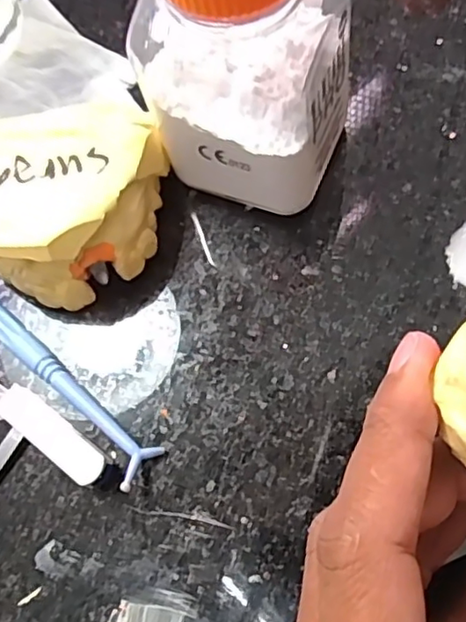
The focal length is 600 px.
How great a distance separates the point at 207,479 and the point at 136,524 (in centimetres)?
1.9

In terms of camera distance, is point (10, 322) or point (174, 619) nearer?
point (174, 619)

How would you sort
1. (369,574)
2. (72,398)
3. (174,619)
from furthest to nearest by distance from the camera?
(72,398)
(174,619)
(369,574)

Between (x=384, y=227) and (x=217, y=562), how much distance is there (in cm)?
9.6

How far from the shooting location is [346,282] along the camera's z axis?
15.8 centimetres

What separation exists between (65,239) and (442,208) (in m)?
0.097

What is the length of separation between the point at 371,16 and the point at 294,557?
0.527ft

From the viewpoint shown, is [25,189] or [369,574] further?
[25,189]

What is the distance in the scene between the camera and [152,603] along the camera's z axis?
13.2 cm

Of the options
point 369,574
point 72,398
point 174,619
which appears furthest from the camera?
point 72,398

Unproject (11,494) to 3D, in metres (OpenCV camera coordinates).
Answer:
(-0.053, 0.045, 0.148)

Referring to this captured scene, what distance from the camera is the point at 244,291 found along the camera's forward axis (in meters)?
0.161

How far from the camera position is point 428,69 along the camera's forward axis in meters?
0.181

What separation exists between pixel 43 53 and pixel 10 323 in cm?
9.2

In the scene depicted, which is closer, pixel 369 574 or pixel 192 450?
pixel 369 574

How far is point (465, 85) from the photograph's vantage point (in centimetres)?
17.7

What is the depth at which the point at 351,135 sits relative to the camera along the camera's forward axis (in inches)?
6.92

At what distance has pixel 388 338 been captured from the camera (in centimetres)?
15.0

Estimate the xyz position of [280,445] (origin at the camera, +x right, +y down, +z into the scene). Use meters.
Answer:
(0.012, 0.033, 0.143)

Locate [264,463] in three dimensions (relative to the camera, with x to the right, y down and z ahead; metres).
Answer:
(0.008, 0.037, 0.141)

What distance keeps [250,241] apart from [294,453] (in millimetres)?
59

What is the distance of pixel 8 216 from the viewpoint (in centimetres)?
15.2

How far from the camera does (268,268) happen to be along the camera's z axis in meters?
0.163
